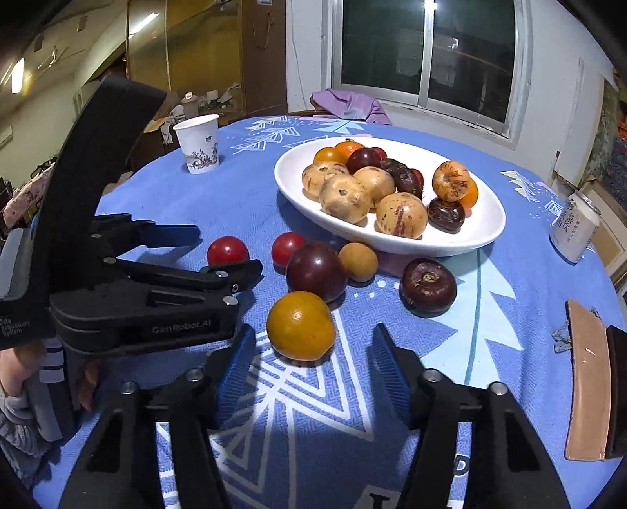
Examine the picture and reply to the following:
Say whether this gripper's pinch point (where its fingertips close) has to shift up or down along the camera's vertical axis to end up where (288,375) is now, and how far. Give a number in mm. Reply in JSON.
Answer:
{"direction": "down", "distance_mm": 25}

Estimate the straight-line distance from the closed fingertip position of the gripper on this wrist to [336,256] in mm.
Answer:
48

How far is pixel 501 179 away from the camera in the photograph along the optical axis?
1.116ft

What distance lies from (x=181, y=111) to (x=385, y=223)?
141.9 centimetres

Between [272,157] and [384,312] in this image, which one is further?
[272,157]

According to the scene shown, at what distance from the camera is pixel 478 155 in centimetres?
41.8

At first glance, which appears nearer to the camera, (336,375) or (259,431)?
(259,431)

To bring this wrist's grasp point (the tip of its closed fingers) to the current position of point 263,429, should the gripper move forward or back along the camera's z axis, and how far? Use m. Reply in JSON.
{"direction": "back", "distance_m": 0.025}

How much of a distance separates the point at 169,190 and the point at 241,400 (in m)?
0.30

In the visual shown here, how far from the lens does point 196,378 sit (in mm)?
71

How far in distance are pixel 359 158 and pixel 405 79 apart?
52.61 inches

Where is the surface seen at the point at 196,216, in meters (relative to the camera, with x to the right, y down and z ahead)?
(-0.130, -0.056, 0.238)

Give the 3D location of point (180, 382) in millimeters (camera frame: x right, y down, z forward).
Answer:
(-47, 40, 68)

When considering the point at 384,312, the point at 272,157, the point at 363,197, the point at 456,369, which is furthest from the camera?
the point at 272,157

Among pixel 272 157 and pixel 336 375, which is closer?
pixel 336 375

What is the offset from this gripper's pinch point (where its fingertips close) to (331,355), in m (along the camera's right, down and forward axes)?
(0.009, 0.016, 0.007)

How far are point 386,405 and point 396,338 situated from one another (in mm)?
45

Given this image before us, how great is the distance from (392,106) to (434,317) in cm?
137.3

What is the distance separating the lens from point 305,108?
1270 millimetres

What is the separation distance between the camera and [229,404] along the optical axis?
7.4cm

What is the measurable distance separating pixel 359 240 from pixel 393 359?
0.10 meters

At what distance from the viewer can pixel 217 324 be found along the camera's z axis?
0.318 feet

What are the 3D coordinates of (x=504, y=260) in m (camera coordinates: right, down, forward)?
(0.196, -0.007, 0.192)

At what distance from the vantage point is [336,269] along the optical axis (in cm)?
14.2

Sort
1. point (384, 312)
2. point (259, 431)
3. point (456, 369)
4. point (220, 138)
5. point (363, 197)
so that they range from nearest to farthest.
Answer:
point (259, 431) → point (456, 369) → point (384, 312) → point (363, 197) → point (220, 138)

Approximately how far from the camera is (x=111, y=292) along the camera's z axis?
7.0 cm

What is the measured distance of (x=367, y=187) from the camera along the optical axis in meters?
0.20
